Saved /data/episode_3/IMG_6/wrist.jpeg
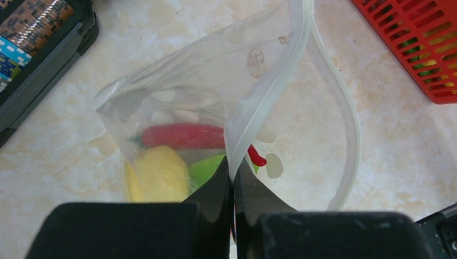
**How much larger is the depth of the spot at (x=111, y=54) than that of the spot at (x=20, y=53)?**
About 3.1 inches.

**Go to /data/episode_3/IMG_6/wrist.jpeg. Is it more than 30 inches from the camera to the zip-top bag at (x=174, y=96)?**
Nope.

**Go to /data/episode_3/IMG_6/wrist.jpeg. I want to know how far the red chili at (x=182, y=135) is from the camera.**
About 12.3 inches.

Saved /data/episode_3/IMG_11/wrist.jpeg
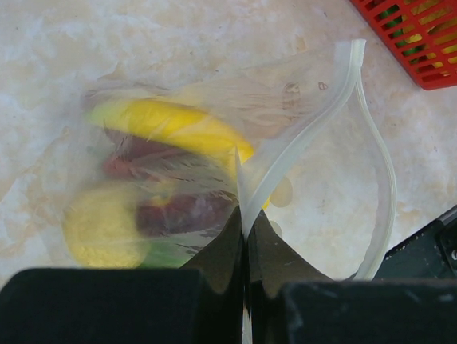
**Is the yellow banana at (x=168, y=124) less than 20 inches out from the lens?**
Yep.

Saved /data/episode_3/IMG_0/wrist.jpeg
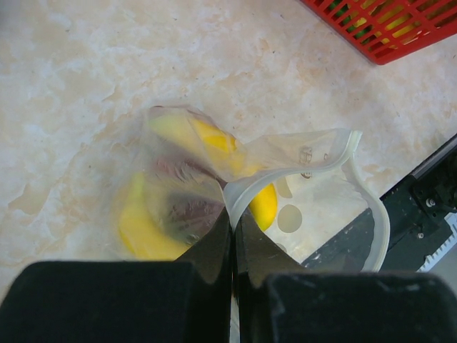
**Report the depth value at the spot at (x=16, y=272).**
About 12.7 inches.

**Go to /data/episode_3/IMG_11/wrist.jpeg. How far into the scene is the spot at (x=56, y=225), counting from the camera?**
About 12.5 inches.

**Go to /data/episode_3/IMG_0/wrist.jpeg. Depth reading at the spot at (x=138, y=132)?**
About 14.7 inches.

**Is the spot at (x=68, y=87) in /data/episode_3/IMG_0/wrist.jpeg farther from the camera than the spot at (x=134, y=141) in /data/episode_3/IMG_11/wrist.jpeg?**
Yep.

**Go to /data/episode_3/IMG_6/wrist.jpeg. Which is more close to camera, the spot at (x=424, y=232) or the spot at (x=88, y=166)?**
The spot at (x=88, y=166).

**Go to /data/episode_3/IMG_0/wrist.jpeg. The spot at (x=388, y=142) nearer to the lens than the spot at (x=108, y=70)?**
Nope.

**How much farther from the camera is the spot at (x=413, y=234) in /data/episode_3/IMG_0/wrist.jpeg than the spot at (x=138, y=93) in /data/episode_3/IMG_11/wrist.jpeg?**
4.1 inches.

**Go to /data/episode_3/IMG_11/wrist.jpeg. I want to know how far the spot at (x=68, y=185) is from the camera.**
About 12.6 inches.

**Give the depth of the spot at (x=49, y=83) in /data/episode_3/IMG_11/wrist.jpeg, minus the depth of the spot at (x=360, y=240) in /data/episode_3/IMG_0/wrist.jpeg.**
-4.1 inches.

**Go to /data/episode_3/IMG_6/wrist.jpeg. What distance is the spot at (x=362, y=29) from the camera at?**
About 16.9 inches.

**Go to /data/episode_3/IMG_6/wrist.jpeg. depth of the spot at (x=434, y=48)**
About 14.1 inches.

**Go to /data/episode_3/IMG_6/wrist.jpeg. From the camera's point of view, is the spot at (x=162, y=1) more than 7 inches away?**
Yep.

